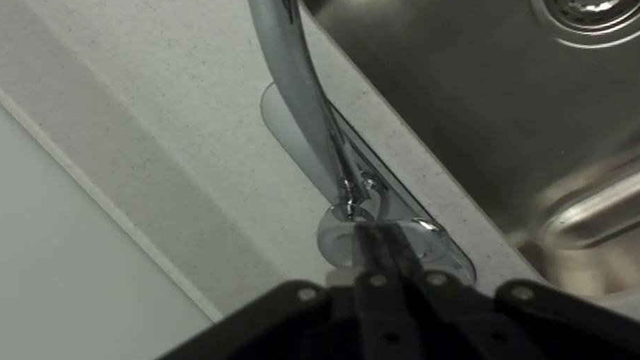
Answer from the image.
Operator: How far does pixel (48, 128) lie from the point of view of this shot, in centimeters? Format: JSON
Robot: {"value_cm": 43.1}
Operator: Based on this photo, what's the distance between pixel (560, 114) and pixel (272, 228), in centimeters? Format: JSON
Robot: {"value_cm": 31.0}
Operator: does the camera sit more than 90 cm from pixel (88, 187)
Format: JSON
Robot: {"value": false}
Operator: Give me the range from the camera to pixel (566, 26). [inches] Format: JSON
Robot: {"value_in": 20.0}
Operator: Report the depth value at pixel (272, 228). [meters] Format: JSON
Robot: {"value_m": 0.523}
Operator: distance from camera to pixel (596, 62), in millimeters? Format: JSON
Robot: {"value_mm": 511}
